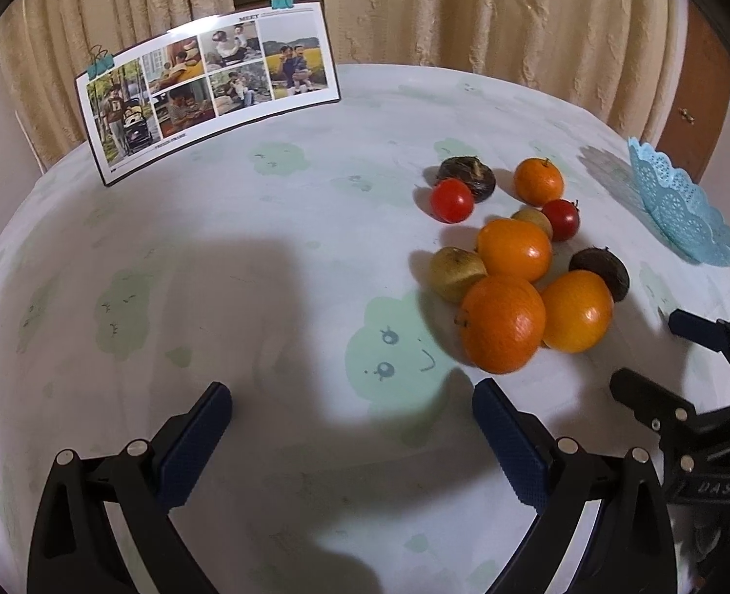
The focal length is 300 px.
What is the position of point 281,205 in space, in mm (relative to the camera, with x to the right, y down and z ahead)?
(-53, -58, 181)

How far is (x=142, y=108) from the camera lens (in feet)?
0.653

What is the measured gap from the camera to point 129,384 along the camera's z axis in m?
0.108

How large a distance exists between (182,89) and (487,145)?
317mm

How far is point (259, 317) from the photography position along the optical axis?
133 millimetres

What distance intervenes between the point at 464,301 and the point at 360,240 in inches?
2.88

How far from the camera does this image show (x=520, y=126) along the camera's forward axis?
11.62 inches

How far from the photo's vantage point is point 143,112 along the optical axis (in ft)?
0.663

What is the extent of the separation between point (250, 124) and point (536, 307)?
1.051 feet

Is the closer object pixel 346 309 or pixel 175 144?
pixel 346 309

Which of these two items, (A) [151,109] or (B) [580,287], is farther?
(A) [151,109]

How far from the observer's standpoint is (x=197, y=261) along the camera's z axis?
0.504 ft

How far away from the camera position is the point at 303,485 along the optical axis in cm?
9.2

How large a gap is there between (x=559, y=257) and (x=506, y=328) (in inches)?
4.23

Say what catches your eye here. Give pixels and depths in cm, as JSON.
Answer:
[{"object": "photo collage card", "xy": [209, 88], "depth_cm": 22.9}]

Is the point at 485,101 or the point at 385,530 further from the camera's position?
the point at 485,101

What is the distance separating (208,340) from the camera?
0.125 m

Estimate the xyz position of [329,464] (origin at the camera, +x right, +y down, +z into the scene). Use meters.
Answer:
(-0.013, 0.061, 0.098)
